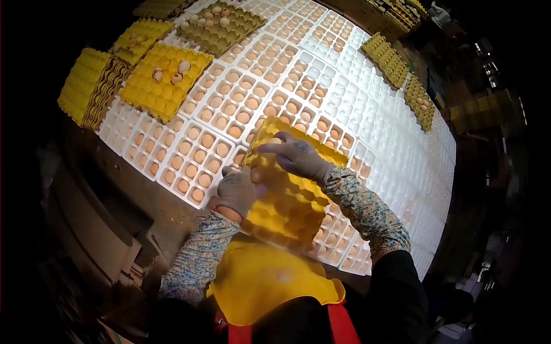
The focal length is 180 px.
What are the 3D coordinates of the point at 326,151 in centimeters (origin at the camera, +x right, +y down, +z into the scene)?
(17.6, -4.8, 53.3)

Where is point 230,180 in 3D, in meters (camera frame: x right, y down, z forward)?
(-0.085, 0.029, 0.367)

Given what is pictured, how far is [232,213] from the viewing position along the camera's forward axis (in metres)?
0.32

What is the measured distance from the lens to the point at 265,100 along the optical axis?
57.7 centimetres

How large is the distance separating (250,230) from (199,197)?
201mm

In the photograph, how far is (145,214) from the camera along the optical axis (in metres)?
1.21

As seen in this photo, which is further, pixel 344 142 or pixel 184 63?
pixel 344 142

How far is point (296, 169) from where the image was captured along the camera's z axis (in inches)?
14.60

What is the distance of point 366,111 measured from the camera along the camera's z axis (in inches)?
25.90

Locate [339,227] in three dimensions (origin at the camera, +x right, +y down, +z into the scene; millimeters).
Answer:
(259, 225, 595)

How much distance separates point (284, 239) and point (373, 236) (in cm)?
30.2

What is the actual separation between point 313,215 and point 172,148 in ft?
1.63

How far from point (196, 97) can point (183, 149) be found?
20.0cm

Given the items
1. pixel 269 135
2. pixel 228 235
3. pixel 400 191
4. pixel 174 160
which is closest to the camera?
pixel 228 235

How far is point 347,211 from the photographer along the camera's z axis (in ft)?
1.15

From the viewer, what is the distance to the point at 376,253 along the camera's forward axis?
269mm

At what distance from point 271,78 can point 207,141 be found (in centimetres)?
33.6

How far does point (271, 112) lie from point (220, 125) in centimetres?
18.3

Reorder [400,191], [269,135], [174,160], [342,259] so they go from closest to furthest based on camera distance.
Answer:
[269,135]
[174,160]
[342,259]
[400,191]

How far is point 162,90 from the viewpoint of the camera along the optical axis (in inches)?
19.36

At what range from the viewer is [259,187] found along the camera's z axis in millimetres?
433

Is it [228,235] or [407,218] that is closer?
[228,235]

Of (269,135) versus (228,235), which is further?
(269,135)
